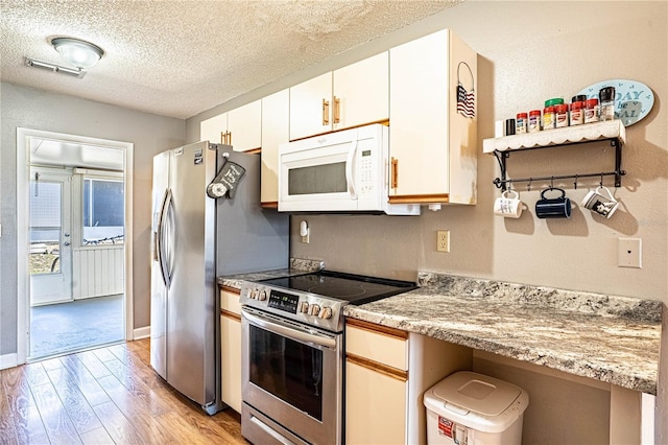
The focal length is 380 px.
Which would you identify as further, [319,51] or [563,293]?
[319,51]

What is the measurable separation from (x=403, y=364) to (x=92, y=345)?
3.54m

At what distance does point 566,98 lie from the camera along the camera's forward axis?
1.64 meters

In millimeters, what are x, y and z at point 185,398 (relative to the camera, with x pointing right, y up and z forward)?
(-1037, -1227, 2637)

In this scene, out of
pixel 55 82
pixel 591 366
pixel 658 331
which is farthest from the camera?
pixel 55 82

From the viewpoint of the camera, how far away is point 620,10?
1.51 meters

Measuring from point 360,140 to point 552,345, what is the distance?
3.98ft

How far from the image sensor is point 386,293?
190cm

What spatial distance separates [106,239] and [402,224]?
532cm

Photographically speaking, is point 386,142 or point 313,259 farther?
point 313,259

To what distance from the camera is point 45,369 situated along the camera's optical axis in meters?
3.12

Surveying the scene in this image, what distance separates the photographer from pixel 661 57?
1419mm

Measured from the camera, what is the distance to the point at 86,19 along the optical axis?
214 cm

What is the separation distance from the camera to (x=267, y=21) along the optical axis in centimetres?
217

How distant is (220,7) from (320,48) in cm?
73

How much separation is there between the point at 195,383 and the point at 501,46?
2.64m

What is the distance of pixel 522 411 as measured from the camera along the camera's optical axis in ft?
4.92

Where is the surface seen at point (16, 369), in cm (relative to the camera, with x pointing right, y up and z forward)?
(-263, -121, 312)

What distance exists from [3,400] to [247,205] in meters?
2.12

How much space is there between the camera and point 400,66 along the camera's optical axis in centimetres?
185

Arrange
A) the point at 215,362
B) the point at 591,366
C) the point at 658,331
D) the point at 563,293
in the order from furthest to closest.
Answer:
the point at 215,362 > the point at 563,293 > the point at 658,331 > the point at 591,366

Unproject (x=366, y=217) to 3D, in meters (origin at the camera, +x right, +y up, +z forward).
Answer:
(0.21, 0.03, 2.42)

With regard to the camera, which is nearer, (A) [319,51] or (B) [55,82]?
(A) [319,51]
